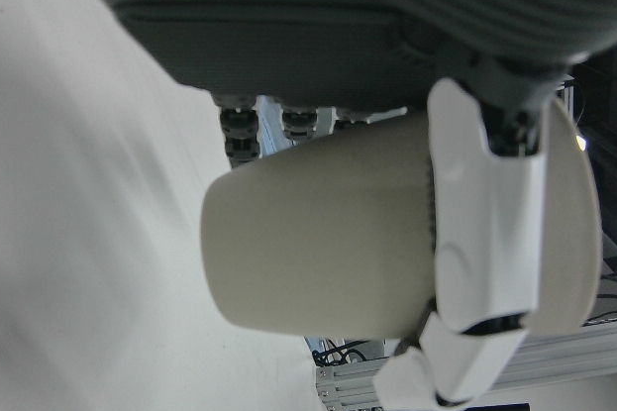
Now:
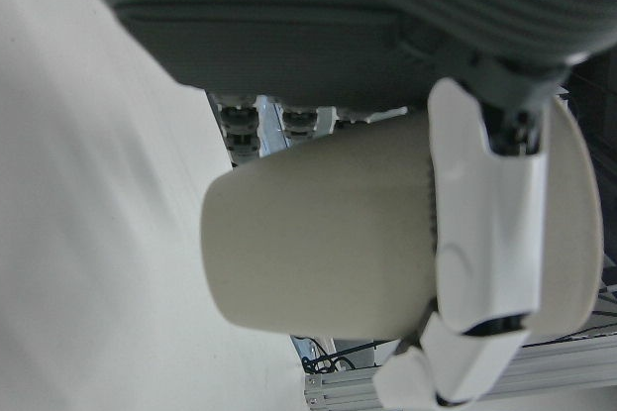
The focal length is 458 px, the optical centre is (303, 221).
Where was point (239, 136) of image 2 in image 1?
on the gripper
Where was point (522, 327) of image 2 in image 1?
on the gripper
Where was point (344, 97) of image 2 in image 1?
on the gripper
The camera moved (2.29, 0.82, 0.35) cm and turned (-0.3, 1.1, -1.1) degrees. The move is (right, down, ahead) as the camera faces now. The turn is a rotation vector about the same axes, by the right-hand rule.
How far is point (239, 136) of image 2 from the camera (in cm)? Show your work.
In image 1: it moves with the camera, so can't triangulate
Estimated depth ≈ 17.7 cm
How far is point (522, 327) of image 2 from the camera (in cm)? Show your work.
In image 1: it moves with the camera, so can't triangulate
Estimated depth ≈ 8.3 cm
